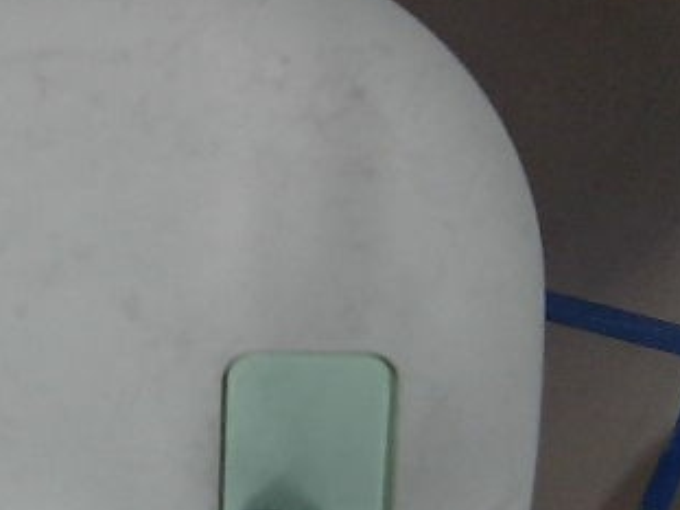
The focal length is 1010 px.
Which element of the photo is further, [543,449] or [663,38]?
[543,449]

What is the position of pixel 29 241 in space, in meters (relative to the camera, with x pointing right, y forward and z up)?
(-0.047, 0.150, 0.002)

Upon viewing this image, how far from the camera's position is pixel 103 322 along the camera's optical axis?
15.4 cm

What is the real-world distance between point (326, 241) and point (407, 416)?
31 millimetres

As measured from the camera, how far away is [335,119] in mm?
155

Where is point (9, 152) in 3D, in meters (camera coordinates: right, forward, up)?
(-0.050, 0.147, 0.015)

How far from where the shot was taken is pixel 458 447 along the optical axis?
167 millimetres

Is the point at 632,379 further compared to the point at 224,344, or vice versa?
the point at 632,379

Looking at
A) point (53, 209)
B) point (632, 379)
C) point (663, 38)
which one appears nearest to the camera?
point (53, 209)

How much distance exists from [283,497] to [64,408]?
0.037 meters

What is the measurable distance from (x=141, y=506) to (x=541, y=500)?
0.237m

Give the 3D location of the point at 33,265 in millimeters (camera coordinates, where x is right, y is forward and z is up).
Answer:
(-47, 151, -2)

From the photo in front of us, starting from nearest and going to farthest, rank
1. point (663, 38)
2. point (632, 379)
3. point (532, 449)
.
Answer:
1. point (532, 449)
2. point (663, 38)
3. point (632, 379)

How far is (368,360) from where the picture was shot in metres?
0.160

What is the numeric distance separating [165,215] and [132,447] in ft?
0.122

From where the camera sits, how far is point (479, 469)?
0.169 metres

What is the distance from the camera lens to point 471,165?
0.162 meters

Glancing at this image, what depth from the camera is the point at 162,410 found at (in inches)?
6.21

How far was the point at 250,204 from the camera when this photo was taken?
0.155m

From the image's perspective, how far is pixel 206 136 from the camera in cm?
15.2

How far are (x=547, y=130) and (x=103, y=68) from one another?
0.212 metres

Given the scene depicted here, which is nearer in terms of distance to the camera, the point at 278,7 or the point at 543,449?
the point at 278,7
